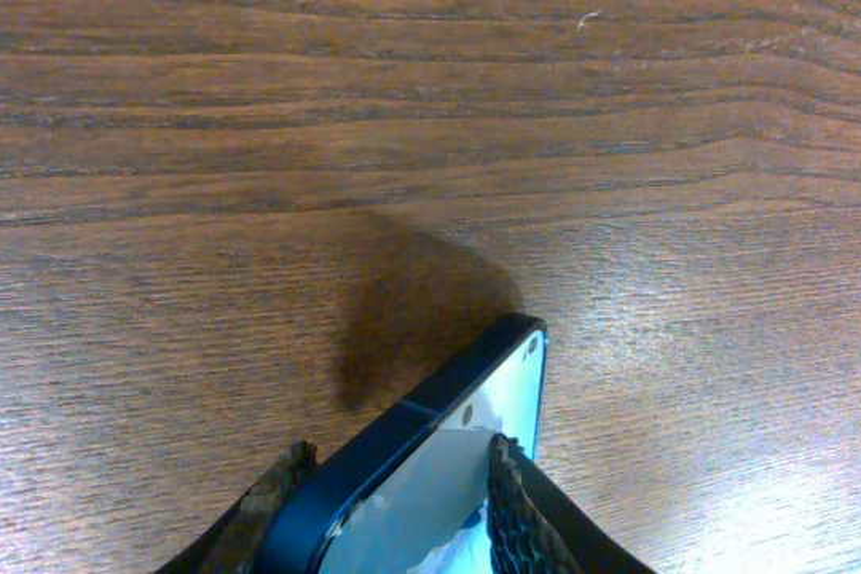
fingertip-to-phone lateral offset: Left 2 millimeters
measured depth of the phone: 73 millimeters
